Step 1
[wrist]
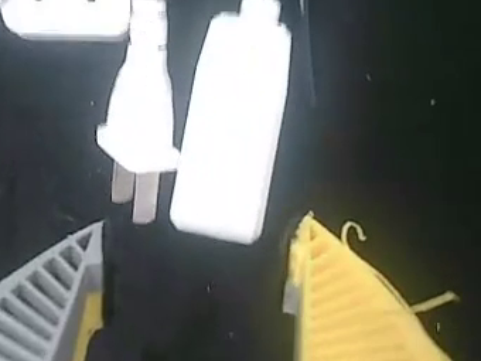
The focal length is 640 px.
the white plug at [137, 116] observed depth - 5.8 inches
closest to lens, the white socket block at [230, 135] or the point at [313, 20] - the white socket block at [230, 135]
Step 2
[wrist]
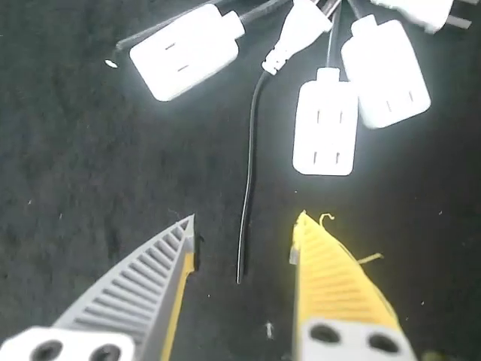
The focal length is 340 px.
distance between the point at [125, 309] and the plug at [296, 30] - 6.4 inches
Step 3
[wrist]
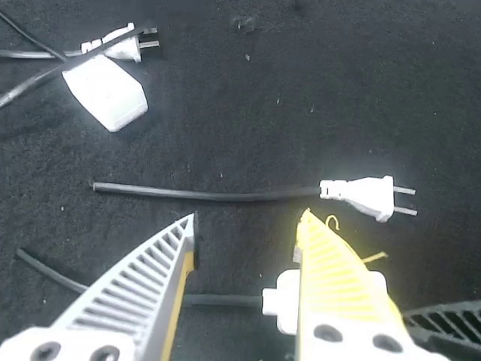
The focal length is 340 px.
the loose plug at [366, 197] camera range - 7.6 inches
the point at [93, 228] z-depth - 7.3 inches
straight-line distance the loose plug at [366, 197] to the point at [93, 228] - 5.9 inches
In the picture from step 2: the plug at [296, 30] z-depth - 7.3 inches
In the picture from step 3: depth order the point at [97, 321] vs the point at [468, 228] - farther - the point at [468, 228]
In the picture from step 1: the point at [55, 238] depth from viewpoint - 6.7 inches
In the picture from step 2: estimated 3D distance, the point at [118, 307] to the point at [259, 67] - 5.8 inches
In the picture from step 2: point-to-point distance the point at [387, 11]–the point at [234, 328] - 8.2 inches
